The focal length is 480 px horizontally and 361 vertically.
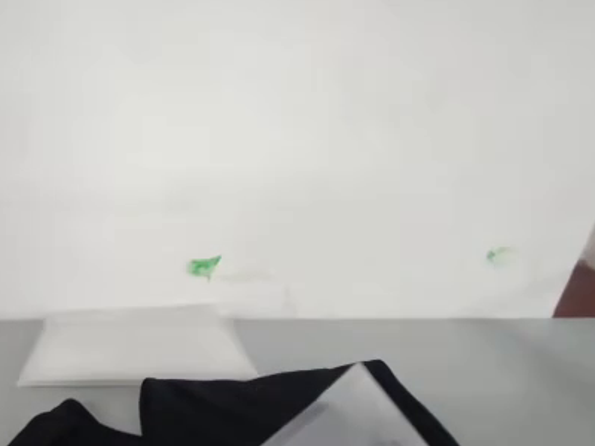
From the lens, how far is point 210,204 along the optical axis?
0.51m

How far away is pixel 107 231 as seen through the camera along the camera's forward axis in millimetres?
494

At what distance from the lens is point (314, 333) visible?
1.896 feet

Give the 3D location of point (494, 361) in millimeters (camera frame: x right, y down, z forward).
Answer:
(209, 206, 604)

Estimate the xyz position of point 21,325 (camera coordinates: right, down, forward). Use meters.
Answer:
(-0.318, 0.157, 0.490)

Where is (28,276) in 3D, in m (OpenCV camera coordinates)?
(-0.305, 0.081, 0.484)

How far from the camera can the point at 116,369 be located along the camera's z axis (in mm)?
412

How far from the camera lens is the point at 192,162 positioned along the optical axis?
0.49 meters

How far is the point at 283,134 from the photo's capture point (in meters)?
0.50

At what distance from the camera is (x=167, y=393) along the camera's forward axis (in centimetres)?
38.0

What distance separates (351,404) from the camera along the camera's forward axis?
274 millimetres

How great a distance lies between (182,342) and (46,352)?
0.14m

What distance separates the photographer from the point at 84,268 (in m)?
0.50

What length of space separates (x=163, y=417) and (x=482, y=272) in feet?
1.43
